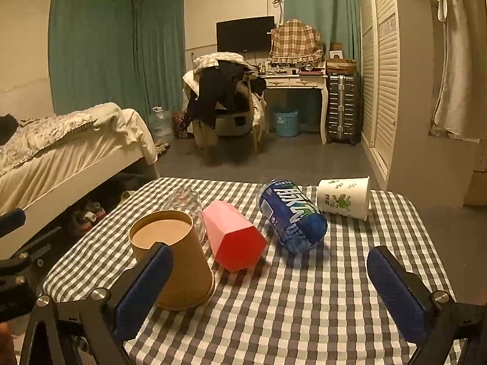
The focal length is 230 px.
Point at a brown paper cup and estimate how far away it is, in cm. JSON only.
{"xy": [190, 284], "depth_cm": 21.5}
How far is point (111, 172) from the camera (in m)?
1.22
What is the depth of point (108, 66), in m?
2.41
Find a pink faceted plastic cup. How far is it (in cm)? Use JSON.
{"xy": [238, 245], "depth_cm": 26.3}
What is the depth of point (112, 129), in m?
1.20
